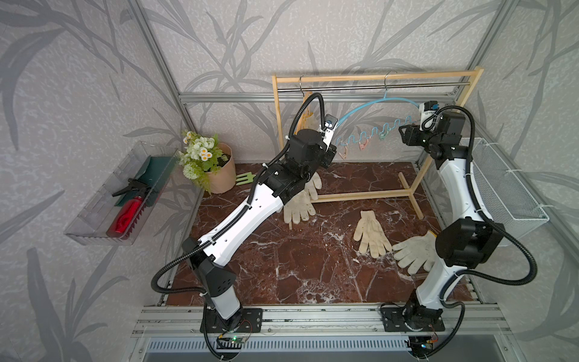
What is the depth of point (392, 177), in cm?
116.4
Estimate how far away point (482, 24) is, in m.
0.773
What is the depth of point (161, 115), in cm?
88.0
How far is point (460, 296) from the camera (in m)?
0.803
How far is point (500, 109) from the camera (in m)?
0.772
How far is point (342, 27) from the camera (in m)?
0.784
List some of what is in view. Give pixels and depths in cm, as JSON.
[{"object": "potted white flower plant", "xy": [210, 162], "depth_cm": 89.0}, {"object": "wooden clothes rack", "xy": [477, 71], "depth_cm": 63.9}, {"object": "red spray bottle", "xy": [128, 214], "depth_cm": 60.8}, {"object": "green trowel scoop", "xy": [152, 174], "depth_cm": 75.1}]
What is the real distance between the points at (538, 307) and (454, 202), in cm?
45.5
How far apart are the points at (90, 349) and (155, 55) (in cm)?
93.0
